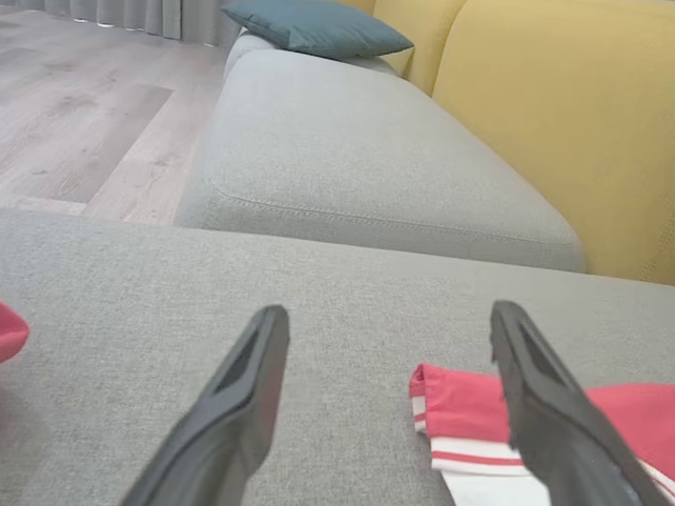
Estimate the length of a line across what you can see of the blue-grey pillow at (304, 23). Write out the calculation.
Real size ≈ 65.0 cm
Opposite edges: (222, 7), (413, 46)
Apparent size = √((413 - 222)² + (46 - 7)²) = 195 px
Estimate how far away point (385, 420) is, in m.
0.269
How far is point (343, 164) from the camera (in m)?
0.685
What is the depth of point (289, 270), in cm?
39.2
